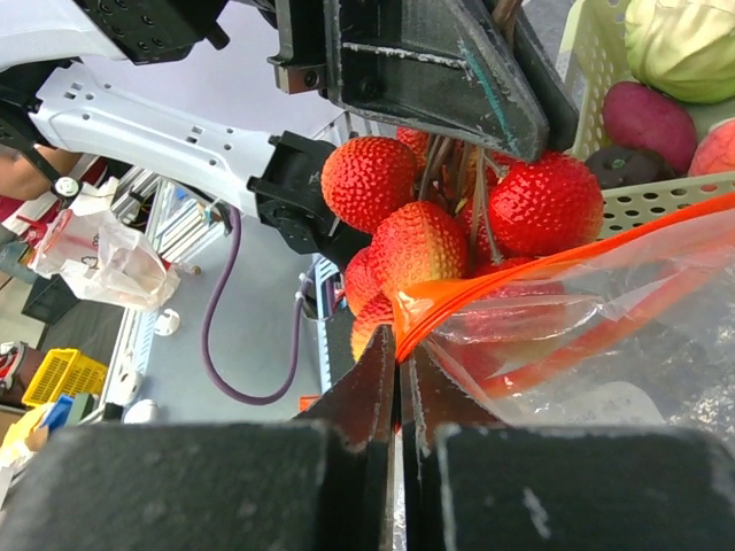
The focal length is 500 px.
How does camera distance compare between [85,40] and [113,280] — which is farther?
[113,280]

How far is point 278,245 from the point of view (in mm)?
678

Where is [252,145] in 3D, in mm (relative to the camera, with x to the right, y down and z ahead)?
(-99, -112, 436)

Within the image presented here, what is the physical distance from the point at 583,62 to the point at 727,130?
0.445 feet

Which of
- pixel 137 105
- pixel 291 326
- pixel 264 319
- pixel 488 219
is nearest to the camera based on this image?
pixel 488 219

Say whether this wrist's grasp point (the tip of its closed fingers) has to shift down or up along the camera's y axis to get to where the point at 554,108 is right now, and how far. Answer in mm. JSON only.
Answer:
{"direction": "up", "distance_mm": 69}

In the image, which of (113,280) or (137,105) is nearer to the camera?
(137,105)

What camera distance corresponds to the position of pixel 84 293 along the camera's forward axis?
2.503 feet

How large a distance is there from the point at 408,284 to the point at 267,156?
300 mm

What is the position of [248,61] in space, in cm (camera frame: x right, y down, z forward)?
(-15.8, -28.7, 67.7)

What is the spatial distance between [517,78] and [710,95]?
265 mm

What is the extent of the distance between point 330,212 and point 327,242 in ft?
0.115

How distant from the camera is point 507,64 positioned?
0.145 metres

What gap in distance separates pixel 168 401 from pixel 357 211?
0.573 m

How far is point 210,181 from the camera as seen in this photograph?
1.440 ft

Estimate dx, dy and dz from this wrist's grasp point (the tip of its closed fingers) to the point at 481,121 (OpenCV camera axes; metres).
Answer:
(0.027, -0.067, 0.009)

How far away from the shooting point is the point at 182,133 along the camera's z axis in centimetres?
43.2

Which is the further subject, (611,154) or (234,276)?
(234,276)

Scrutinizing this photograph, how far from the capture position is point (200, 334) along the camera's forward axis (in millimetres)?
698

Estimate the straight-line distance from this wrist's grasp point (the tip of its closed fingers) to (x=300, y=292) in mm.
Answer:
433

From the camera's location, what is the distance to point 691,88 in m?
0.317

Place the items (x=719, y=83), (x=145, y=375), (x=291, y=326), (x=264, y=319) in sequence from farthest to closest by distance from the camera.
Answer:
(x=145, y=375) > (x=264, y=319) > (x=291, y=326) > (x=719, y=83)

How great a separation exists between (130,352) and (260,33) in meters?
0.518

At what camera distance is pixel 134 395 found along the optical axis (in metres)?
0.724

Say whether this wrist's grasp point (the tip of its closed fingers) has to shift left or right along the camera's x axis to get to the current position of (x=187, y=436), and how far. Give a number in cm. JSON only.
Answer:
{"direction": "left", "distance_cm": 2.2}

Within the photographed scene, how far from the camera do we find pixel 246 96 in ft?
2.340

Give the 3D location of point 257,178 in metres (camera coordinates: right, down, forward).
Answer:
(-0.091, -0.081, 0.423)
